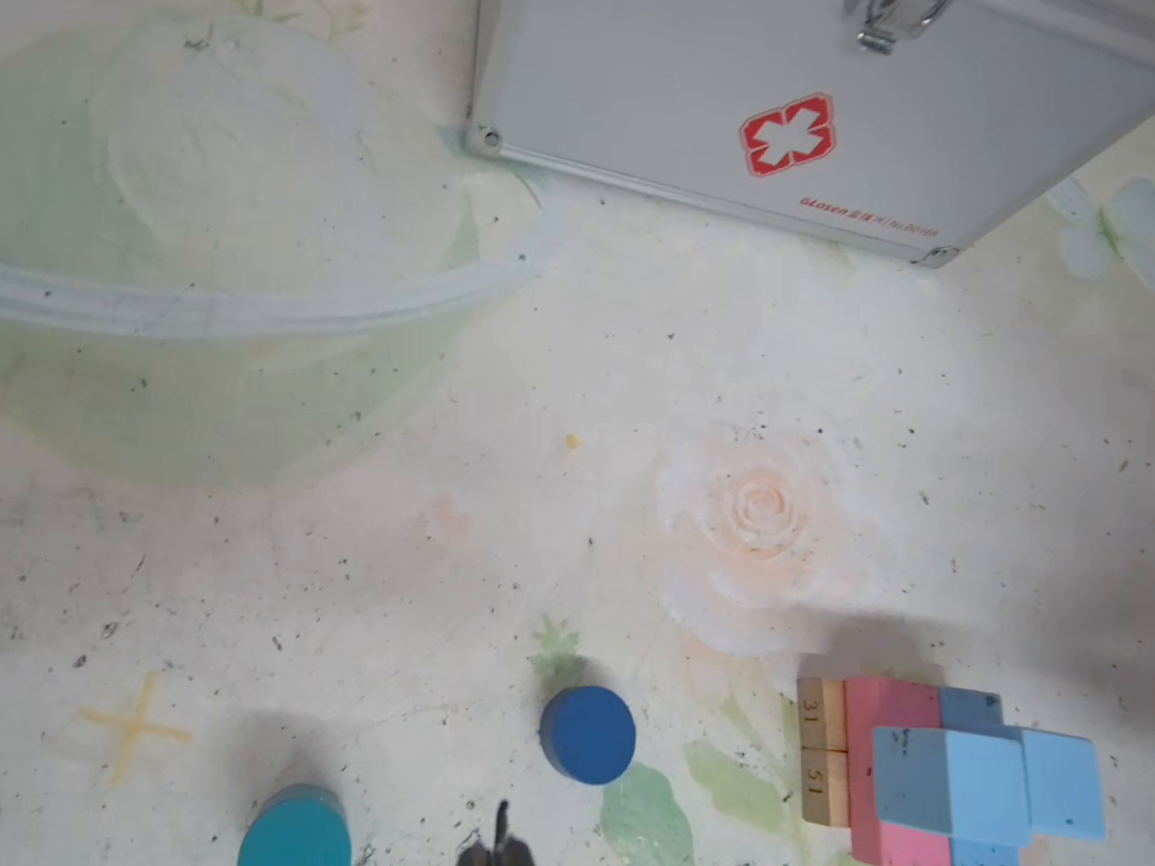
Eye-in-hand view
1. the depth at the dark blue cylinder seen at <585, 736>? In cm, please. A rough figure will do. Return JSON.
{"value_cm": 22}
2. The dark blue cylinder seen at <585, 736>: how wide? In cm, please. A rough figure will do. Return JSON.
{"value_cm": 3}
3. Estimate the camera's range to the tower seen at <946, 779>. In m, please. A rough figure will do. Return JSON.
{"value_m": 0.20}
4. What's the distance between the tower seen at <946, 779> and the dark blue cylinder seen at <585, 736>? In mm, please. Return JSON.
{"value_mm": 109}
